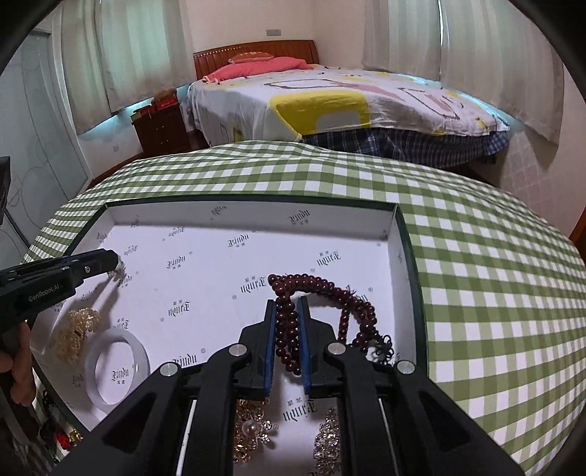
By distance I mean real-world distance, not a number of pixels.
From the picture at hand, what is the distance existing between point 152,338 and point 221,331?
56mm

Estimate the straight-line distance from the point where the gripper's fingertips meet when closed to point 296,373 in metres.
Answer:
0.04

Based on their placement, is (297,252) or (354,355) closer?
(354,355)

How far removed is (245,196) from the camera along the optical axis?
0.18 metres

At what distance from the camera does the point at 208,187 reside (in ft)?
0.87

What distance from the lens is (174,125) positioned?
1.60 meters

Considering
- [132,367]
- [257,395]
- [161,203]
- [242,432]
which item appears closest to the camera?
[257,395]

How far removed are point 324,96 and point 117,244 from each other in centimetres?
42.8

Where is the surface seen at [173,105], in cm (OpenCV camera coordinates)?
(-97.4, -126.6, 146.2)

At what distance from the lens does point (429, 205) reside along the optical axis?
20.1cm

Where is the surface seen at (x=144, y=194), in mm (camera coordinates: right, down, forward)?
(-213, -85, 283)

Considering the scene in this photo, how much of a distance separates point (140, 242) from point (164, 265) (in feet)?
0.19

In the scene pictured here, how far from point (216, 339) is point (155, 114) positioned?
2102 millimetres

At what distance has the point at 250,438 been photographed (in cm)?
8.2

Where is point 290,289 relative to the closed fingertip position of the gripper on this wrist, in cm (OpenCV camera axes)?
(0.2, -1.3, 0.5)

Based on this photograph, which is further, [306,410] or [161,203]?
[161,203]

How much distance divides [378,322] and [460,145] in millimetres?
899

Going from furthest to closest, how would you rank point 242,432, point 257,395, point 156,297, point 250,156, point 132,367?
point 250,156 → point 156,297 → point 132,367 → point 242,432 → point 257,395

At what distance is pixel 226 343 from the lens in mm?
130

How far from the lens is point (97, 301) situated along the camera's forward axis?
0.516 ft

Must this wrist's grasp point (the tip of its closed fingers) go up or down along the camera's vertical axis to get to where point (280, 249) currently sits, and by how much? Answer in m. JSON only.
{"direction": "up", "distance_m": 0.038}

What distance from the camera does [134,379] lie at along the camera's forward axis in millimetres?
110

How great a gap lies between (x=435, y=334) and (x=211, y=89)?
1217 mm

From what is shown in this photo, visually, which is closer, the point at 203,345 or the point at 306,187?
the point at 203,345

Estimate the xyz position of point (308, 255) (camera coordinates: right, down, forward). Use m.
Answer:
(0.018, 0.003, 0.172)

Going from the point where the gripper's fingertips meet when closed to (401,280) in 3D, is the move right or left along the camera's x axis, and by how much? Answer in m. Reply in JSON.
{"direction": "right", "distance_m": 0.074}

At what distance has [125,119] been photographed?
1.54 metres
